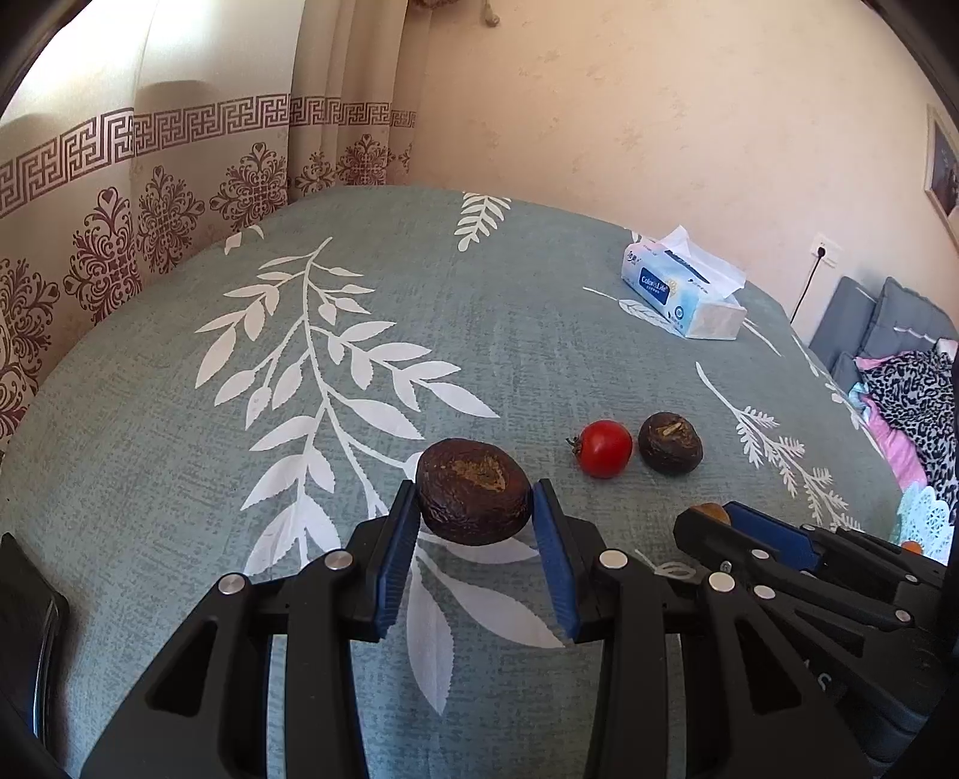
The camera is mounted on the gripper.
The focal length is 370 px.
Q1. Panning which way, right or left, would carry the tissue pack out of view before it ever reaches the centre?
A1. left

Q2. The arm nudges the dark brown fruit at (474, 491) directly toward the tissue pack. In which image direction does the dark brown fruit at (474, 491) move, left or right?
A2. right

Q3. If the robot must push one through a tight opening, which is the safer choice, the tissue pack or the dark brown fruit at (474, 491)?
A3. the dark brown fruit

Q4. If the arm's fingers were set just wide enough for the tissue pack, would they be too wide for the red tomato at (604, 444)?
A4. yes

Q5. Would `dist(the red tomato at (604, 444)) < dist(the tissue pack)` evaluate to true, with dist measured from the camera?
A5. yes

